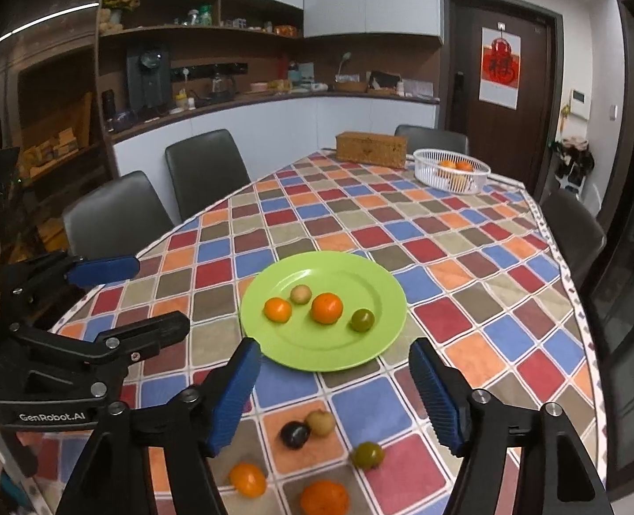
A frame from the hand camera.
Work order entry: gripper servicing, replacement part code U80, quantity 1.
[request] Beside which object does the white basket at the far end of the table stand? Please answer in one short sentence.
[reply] The white basket stands next to a brown woven box.
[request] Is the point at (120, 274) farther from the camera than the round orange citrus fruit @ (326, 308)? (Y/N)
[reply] N
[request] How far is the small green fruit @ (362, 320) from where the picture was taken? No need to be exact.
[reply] About 32 centimeters
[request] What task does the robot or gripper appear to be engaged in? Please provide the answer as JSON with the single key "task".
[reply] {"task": "moving small fruits between the table and a plate"}
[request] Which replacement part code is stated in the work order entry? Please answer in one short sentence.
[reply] The replacement part code stated is U80.
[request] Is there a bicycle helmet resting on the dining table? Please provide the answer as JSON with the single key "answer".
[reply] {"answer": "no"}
